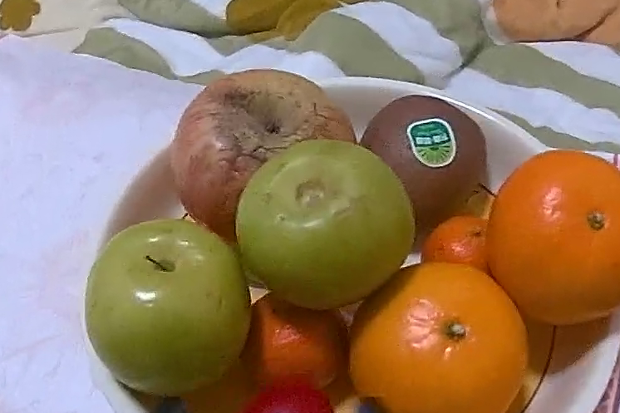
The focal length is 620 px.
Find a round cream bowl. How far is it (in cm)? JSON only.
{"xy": [584, 370], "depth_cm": 18.7}
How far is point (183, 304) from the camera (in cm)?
17.6
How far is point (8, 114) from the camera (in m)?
0.34
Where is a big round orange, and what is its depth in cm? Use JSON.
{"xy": [439, 349], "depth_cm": 17.5}
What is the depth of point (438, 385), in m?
0.17
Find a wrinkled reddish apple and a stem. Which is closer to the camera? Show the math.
Wrinkled reddish apple: pixel (252, 141), depth: about 21.4 cm
Stem: pixel (161, 264), depth: about 18.1 cm
Depths: 18.1 < 21.4
Closer to the camera: stem
